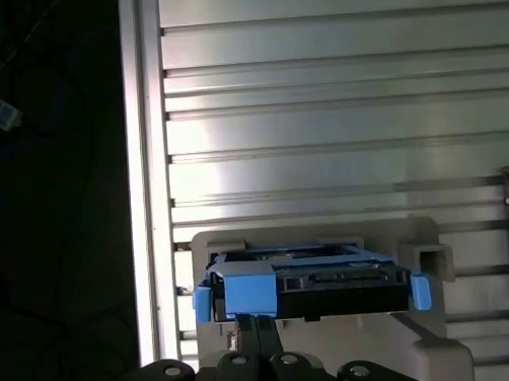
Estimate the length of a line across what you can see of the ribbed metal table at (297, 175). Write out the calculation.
Real size ≈ 29.7 cm
Edge pixels: (169, 175), (497, 175)
Size in the image = 497 - 169 = 328 px
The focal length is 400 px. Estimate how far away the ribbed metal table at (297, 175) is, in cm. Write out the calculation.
Distance from the camera = focal length · real size / size in the image = 400 · 29.7 / 328 = 36.2 cm
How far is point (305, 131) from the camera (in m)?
0.365
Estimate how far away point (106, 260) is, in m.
1.186
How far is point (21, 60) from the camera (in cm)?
121.5
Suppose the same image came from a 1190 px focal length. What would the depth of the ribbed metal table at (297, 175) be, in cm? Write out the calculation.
Distance from the camera = focal length · real size / size in the image = 1190 · 29.7 / 328 = 107.8 cm
